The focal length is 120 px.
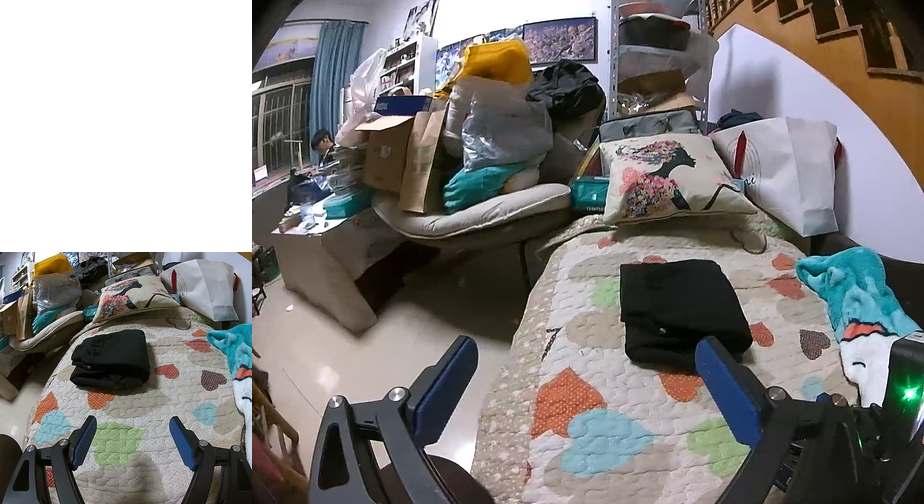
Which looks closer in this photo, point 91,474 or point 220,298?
point 91,474

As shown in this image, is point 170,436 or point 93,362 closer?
point 170,436

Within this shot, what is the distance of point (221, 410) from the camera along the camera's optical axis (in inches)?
7.37

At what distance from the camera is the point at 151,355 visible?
35.2 centimetres

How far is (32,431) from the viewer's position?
20.7 centimetres

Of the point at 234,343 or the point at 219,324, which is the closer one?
the point at 234,343

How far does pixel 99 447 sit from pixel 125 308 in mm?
497

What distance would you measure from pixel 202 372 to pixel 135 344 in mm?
182

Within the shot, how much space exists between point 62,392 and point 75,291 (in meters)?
0.811

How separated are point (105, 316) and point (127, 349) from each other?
31.1 centimetres

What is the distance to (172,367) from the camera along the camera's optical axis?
0.998 feet

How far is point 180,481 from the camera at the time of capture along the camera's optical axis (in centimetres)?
11.3

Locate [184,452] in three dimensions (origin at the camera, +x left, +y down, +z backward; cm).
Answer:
(-4.1, 5.2, -6.8)

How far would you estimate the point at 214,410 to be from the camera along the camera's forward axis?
19.2cm

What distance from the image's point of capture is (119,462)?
0.150 metres

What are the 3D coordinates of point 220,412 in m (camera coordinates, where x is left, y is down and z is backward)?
(-0.188, 0.065, -0.186)

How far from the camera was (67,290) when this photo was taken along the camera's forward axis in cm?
64.6

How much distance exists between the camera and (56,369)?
1.255 ft

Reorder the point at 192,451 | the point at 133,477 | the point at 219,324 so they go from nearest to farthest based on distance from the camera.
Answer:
1. the point at 192,451
2. the point at 133,477
3. the point at 219,324

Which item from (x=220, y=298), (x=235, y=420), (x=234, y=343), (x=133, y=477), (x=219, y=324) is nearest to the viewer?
(x=133, y=477)

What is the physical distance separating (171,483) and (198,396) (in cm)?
18.0

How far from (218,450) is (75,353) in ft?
1.061

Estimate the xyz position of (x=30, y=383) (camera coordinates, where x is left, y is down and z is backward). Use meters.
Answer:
(0.899, 0.042, -0.915)
